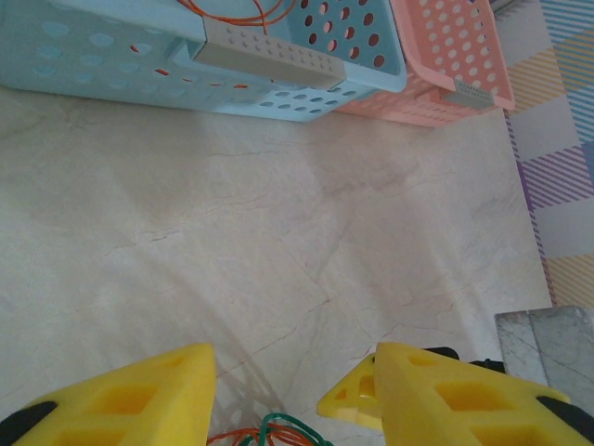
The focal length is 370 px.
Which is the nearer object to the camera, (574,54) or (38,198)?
(38,198)

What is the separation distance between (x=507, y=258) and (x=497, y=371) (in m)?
0.38

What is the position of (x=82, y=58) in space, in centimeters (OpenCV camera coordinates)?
(-8.3, -6.6, 14.3)

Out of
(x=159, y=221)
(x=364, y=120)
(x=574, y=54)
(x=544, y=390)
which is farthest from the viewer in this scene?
(x=574, y=54)

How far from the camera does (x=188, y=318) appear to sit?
19.2cm

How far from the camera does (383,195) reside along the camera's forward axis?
0.33m

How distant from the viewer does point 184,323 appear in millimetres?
190

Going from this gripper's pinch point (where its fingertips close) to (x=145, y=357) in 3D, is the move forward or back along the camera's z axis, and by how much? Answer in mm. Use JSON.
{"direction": "forward", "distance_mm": 82}

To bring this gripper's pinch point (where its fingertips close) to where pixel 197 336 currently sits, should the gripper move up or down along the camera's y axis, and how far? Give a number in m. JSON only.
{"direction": "down", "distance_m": 0.025}

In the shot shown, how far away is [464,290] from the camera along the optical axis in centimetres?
38.9

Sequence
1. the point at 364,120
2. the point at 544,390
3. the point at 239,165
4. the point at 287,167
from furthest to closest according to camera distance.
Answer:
the point at 364,120, the point at 287,167, the point at 239,165, the point at 544,390

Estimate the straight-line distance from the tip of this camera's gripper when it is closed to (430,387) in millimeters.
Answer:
36

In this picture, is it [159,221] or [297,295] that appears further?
[297,295]

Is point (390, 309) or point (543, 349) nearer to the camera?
point (543, 349)

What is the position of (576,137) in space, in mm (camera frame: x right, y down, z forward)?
(465, -142, 588)

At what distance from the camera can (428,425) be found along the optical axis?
6.0cm

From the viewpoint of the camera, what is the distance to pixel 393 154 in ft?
1.16

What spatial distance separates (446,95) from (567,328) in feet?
0.73

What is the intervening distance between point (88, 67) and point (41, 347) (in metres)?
0.12

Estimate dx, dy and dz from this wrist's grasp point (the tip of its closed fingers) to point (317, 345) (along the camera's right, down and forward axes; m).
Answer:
(0.017, 0.046, 0.152)

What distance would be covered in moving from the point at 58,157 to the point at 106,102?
0.04 metres

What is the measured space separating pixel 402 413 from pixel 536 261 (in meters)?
0.60

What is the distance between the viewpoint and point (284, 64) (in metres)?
0.16

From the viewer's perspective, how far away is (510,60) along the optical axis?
0.66m

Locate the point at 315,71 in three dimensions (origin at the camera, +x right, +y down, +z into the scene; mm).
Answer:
(11, -71, 169)

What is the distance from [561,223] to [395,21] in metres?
0.56

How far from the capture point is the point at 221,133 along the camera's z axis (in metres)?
0.23
